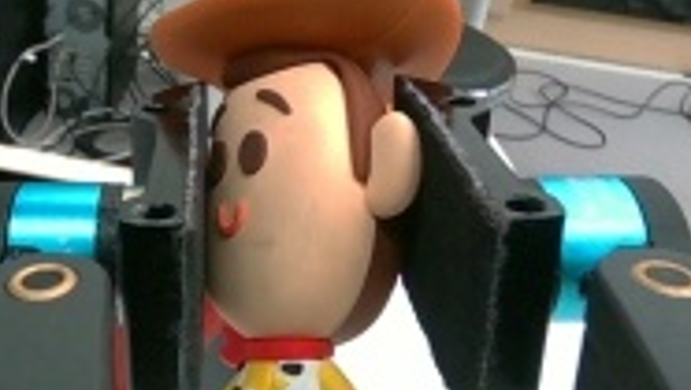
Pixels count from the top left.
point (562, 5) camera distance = 2607 millimeters
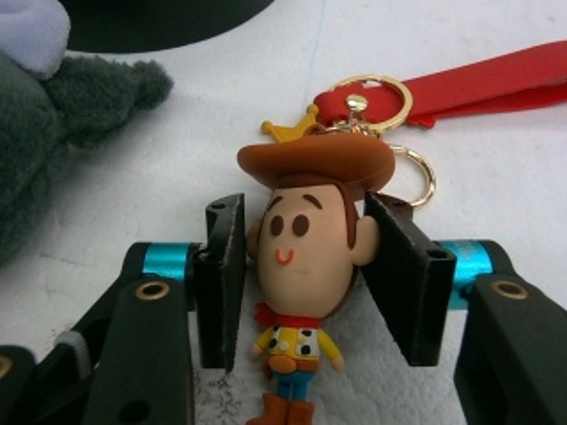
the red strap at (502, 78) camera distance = 138 millimeters
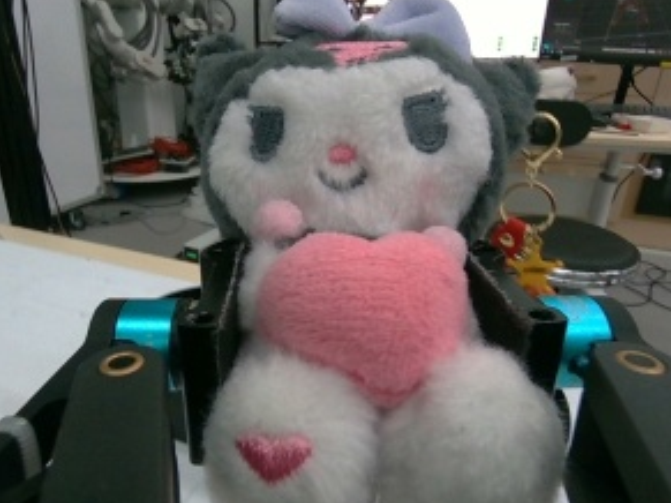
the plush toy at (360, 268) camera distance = 76 millimeters
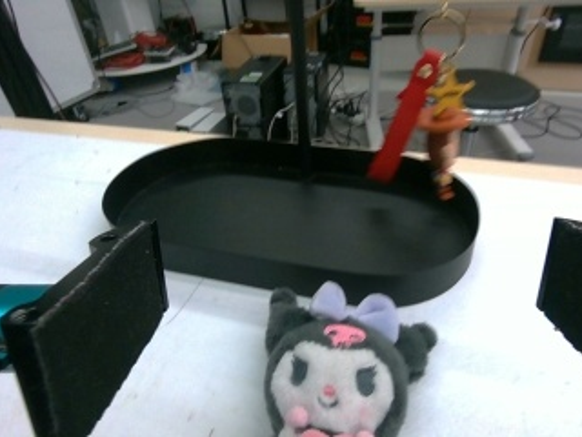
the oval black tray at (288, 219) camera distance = 329 millimeters
